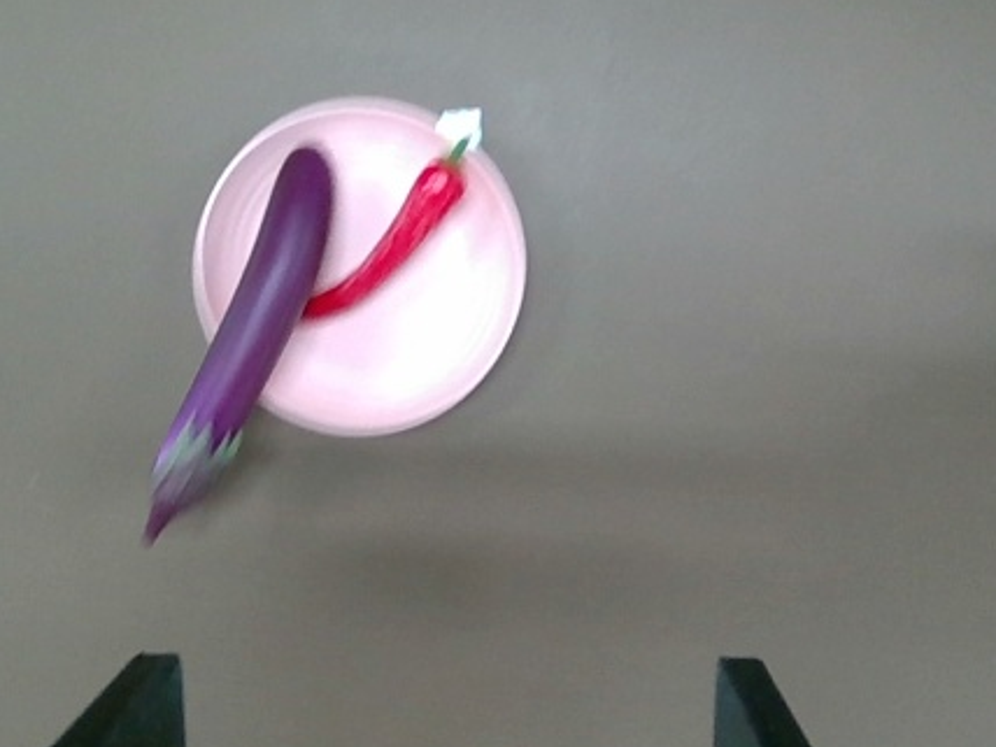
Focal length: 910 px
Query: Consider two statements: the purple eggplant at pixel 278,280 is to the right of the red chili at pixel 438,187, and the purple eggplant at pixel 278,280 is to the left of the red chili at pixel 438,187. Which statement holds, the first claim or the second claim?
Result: The second claim
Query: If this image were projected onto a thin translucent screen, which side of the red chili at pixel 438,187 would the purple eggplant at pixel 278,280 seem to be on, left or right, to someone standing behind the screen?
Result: Right
